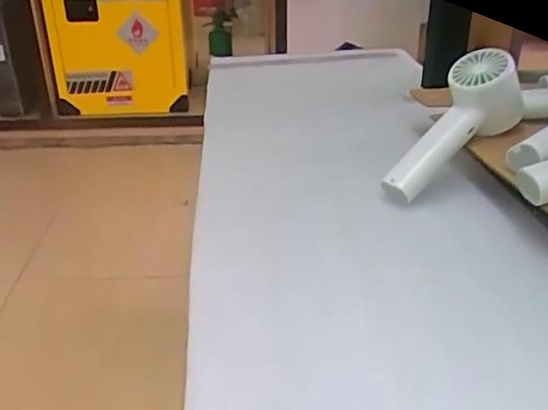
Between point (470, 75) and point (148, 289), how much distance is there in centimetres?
120.4

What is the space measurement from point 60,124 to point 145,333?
2.913ft

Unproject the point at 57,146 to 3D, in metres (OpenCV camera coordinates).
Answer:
(-0.786, -0.214, 2.082)

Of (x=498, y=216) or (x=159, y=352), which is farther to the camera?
(x=159, y=352)

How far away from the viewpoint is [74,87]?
1.97 meters

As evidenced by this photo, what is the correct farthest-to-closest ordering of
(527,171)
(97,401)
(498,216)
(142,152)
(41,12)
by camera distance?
(142,152), (41,12), (97,401), (498,216), (527,171)

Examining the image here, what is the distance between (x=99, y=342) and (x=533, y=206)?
1.42 meters

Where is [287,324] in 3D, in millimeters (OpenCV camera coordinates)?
(25, 223, 1062)

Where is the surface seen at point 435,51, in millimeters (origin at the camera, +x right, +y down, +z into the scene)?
(242, -230, 858)

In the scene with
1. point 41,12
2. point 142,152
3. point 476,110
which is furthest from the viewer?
point 142,152

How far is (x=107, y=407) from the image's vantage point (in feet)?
5.07

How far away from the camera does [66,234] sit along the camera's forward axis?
1710 mm

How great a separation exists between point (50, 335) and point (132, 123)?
2.869 feet

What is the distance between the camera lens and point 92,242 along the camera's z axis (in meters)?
1.71

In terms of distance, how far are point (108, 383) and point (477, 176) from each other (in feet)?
4.54

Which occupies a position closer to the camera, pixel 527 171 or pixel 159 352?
pixel 527 171

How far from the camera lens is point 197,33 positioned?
2.18 meters

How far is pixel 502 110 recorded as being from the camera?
20.90 inches

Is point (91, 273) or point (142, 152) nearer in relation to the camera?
point (91, 273)

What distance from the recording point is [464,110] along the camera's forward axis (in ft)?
1.72

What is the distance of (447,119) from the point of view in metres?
0.53

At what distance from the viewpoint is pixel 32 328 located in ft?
5.43

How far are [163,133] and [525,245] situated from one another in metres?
1.89
